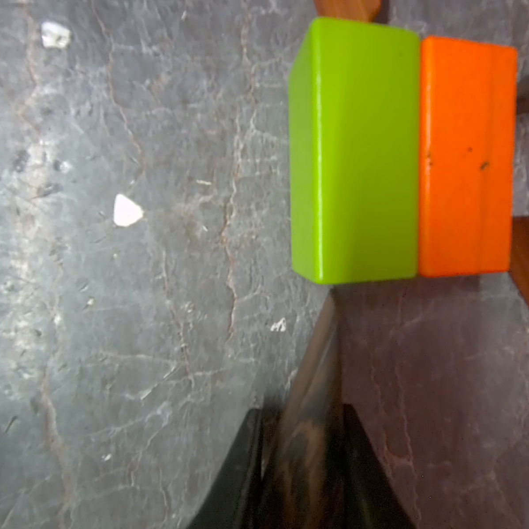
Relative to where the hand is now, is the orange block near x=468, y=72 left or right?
right
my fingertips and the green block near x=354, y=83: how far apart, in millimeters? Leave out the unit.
95
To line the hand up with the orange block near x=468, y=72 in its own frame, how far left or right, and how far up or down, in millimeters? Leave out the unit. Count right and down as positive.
47, -94
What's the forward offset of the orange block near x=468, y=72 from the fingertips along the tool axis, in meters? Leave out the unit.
0.03
